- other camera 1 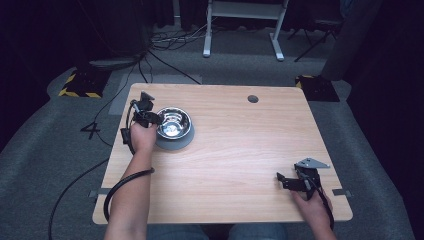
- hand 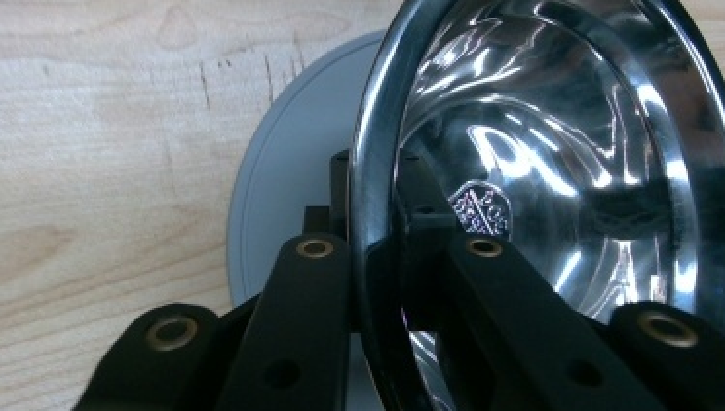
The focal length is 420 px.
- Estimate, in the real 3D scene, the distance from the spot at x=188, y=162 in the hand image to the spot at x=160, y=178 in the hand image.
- 0.9 centimetres
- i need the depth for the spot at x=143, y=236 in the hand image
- 12.2 centimetres
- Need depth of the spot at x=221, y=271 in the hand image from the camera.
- 12.8 centimetres
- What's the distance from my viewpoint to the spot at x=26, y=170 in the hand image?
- 11.5 centimetres
